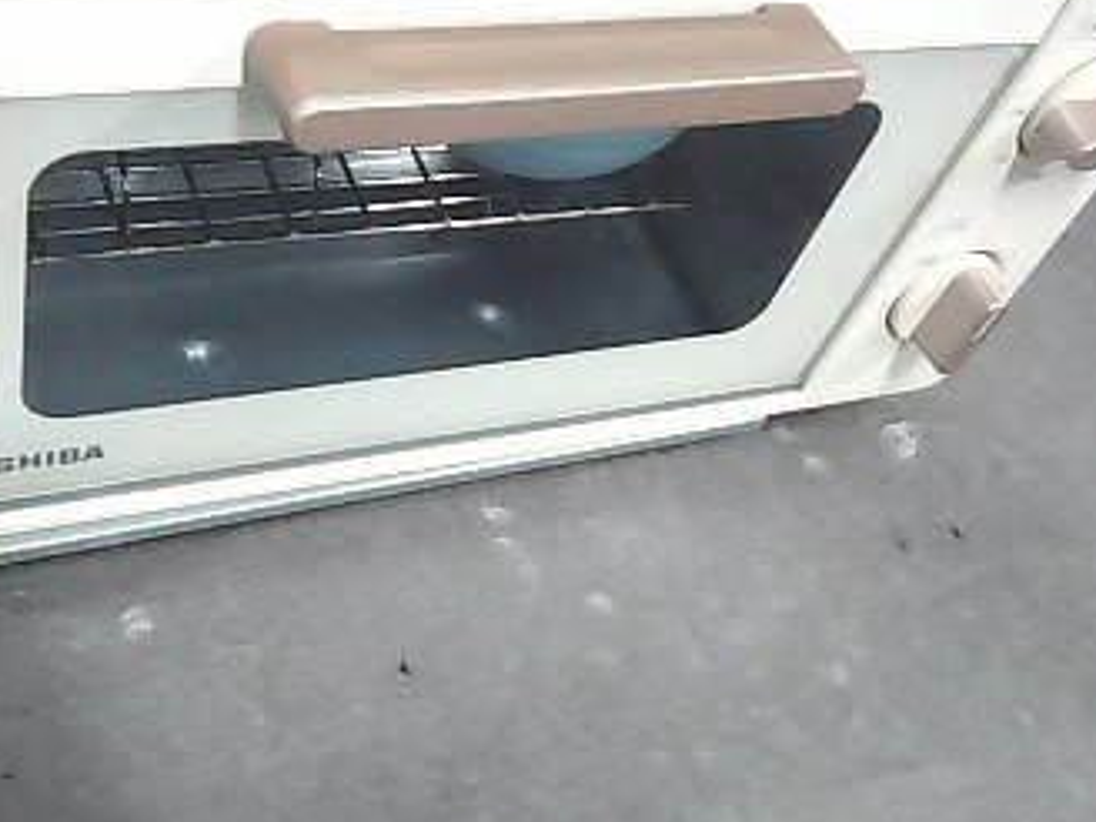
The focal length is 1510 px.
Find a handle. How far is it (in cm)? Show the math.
Location: (553, 81)
Endpoints: (552, 25), (556, 136)
Apparent size = √((556 - 552)² + (136 - 25)²) = 111 px
Actual size ≈ 2.4 cm
Depth = focal length × actual size / apparent size = 1510 × 2.4 / 111 = 32.6 cm
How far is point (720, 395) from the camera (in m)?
0.50
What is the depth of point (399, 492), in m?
0.50
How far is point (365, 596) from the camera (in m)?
0.47
